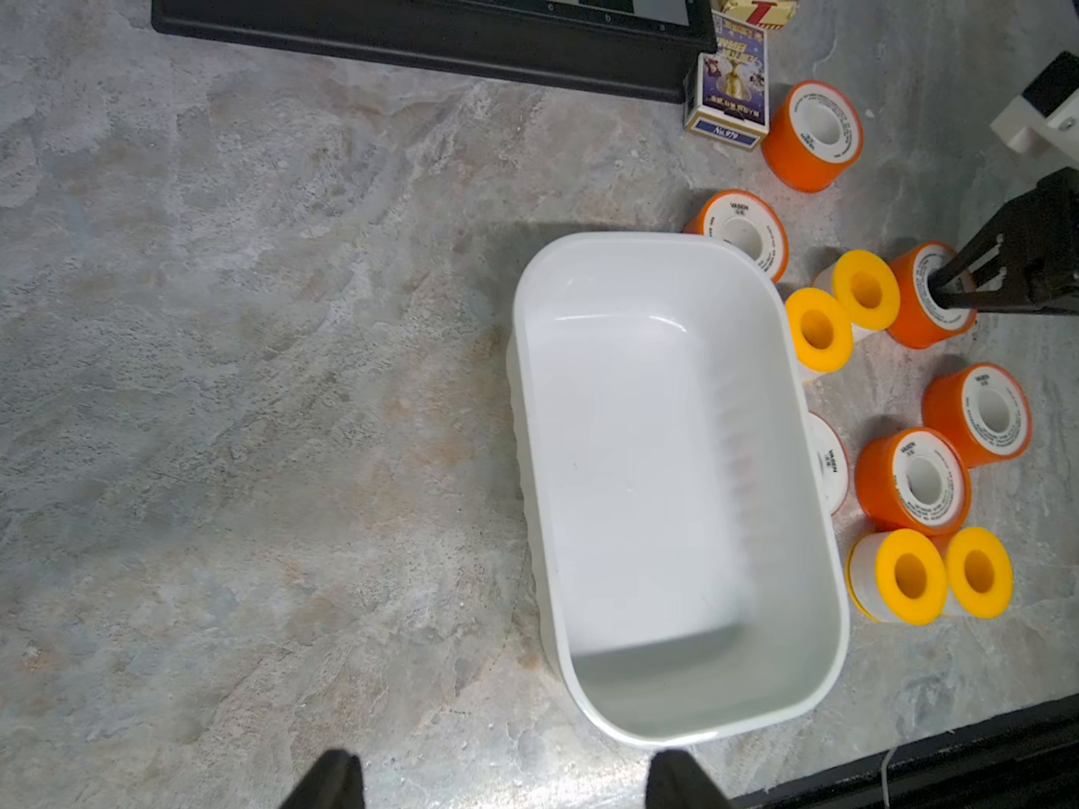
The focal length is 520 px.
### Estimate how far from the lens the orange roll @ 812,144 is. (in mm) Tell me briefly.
In camera coordinates, the orange roll @ 812,144 has a depth of 385 millimeters.

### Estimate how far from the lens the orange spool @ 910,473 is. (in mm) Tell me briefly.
In camera coordinates, the orange spool @ 910,473 has a depth of 371 millimeters.

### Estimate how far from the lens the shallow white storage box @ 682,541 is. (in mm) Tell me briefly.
In camera coordinates, the shallow white storage box @ 682,541 has a depth of 325 millimeters.

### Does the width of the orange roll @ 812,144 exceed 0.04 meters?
yes

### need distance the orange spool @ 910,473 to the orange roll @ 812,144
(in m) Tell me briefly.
The orange spool @ 910,473 and the orange roll @ 812,144 are 0.237 meters apart.

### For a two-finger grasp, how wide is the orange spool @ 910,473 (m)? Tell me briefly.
The orange spool @ 910,473 is approximately 0.076 meters in width.

